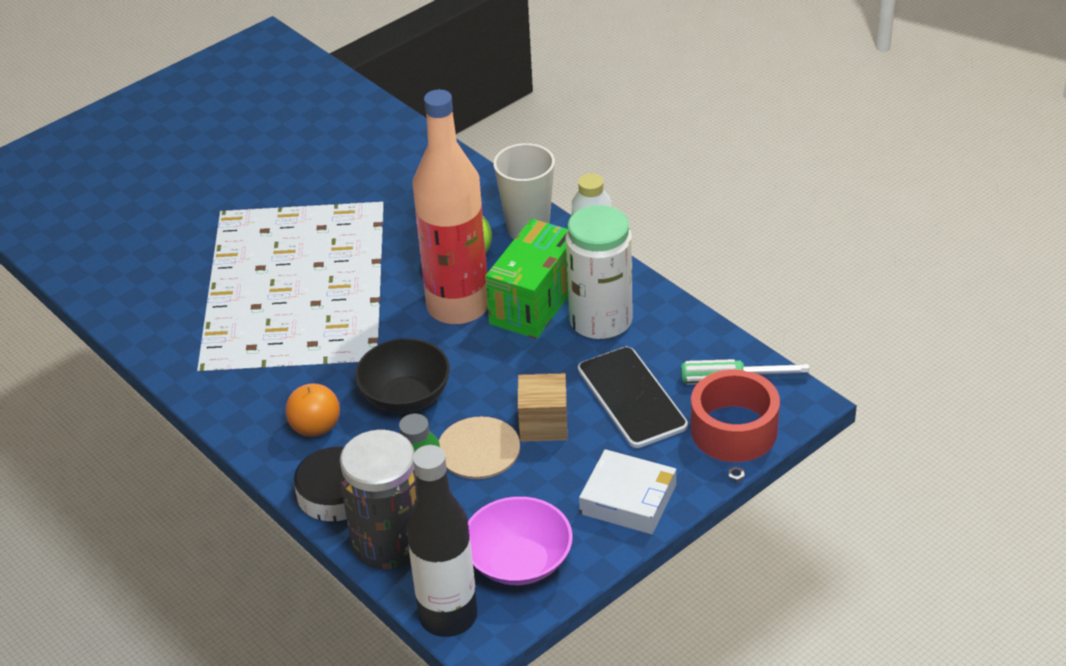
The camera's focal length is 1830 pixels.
Q: Depth difference? the spot at pixel 305,101 vs. the screwdriver at 709,367.
A: about 1.5 ft
Q: How far away from the viewer does the block at 542,407 sit?
A: about 6.6 ft
Q: Estimate the distance from the camera to the nut at 735,479.
A: about 6.5 ft
